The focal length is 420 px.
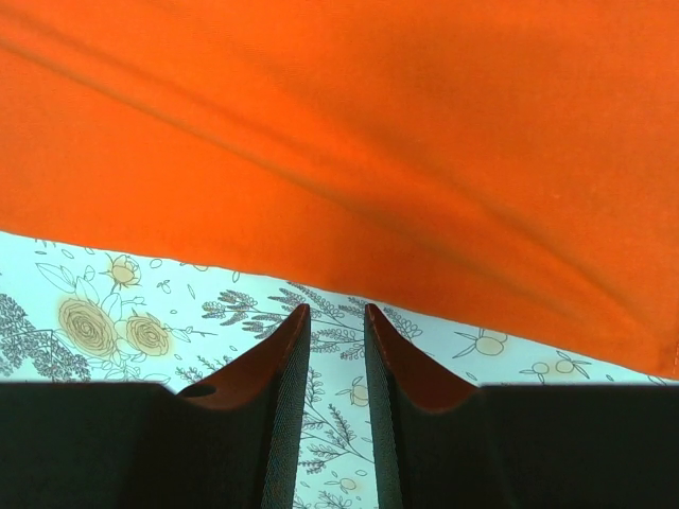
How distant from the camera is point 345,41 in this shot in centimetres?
13.7

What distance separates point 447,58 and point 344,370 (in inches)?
5.46

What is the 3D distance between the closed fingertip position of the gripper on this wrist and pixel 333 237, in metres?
0.035

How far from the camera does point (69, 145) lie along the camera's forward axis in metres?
0.187

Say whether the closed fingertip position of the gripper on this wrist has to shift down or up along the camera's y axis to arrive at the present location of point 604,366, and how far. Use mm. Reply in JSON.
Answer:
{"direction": "down", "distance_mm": 23}

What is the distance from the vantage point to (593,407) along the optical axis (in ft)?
0.107

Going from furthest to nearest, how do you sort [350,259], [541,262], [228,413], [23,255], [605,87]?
1. [23,255]
2. [350,259]
3. [541,262]
4. [605,87]
5. [228,413]

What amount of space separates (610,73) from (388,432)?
0.122 m

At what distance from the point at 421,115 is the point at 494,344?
0.316 feet

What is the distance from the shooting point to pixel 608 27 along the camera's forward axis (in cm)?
11.8

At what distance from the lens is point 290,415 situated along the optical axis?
95 millimetres

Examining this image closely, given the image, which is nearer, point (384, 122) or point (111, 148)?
point (384, 122)

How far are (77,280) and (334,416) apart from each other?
0.155 m

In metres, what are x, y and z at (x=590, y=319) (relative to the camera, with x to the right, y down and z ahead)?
(0.094, 0.023, 0.155)

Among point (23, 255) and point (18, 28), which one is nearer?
point (18, 28)

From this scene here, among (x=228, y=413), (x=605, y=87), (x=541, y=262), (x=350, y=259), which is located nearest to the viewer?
(x=228, y=413)

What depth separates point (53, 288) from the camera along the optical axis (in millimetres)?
231

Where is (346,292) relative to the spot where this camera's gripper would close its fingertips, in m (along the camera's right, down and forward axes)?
(0.004, -0.005, 0.031)

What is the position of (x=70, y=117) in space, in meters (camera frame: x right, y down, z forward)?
(-0.118, -0.062, 0.180)

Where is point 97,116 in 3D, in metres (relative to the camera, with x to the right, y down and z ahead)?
(-0.104, -0.061, 0.176)

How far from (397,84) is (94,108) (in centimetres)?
12.8

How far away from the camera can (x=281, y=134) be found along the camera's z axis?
157 millimetres

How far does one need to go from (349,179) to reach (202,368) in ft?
0.450

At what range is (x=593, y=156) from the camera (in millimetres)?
133

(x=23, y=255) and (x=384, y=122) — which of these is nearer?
(x=384, y=122)

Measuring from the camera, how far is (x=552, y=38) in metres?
0.122

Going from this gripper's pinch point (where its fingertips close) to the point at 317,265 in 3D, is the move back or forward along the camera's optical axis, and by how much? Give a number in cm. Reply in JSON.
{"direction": "forward", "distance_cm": 2.9}
